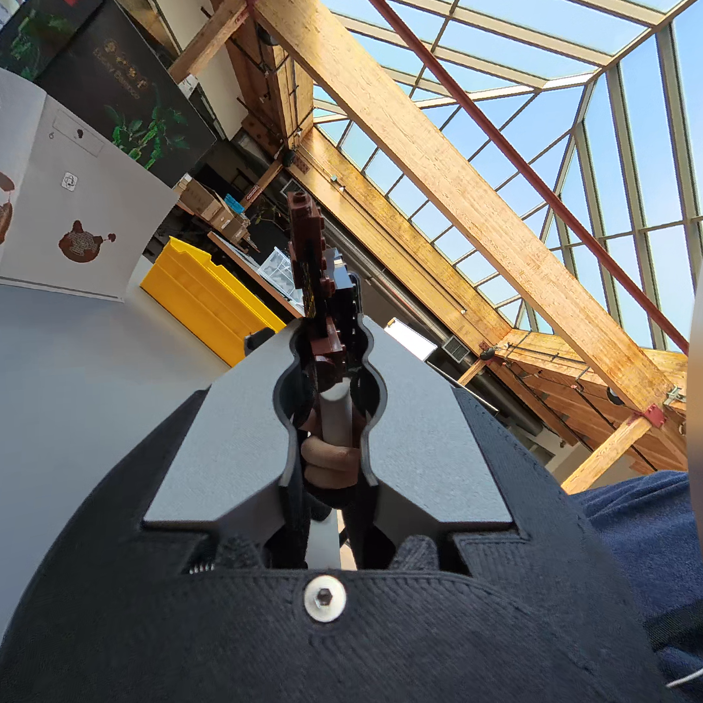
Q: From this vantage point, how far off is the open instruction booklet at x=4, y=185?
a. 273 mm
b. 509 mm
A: a. 273 mm
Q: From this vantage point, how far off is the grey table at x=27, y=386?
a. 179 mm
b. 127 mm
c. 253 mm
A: c. 253 mm
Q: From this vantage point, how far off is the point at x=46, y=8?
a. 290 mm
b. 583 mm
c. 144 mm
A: a. 290 mm
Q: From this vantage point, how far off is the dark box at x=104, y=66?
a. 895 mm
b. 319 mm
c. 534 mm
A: b. 319 mm
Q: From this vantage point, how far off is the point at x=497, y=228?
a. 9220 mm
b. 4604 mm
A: b. 4604 mm
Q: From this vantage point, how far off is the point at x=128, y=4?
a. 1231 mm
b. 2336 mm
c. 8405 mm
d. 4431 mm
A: d. 4431 mm
